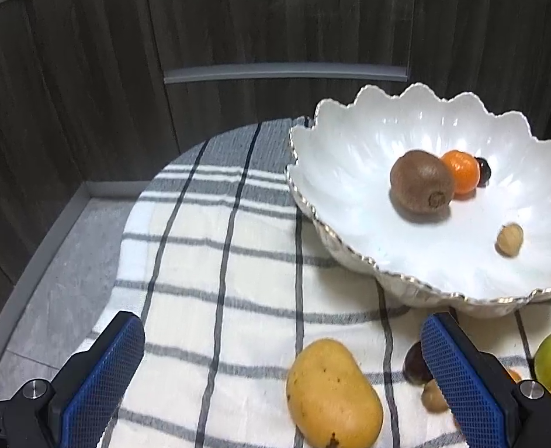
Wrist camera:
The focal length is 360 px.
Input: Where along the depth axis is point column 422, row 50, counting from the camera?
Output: Roughly 68.8 centimetres.
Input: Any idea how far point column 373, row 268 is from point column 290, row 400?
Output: Best guess: 9.3 centimetres.
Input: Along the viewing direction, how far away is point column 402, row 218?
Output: Maybe 31.0 centimetres.
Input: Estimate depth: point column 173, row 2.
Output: Point column 173, row 2 sits about 66.9 centimetres away.
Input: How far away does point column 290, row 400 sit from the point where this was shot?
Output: That's 18.7 centimetres.
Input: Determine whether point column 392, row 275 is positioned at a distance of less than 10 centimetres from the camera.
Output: no
